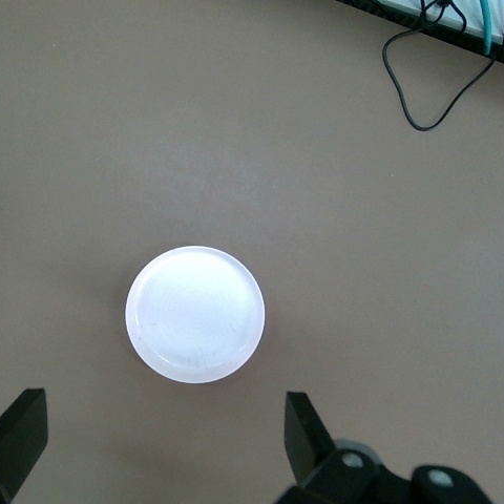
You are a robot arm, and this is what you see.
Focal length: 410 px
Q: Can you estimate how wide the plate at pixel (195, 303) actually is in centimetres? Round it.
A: Probably around 18 centimeters.
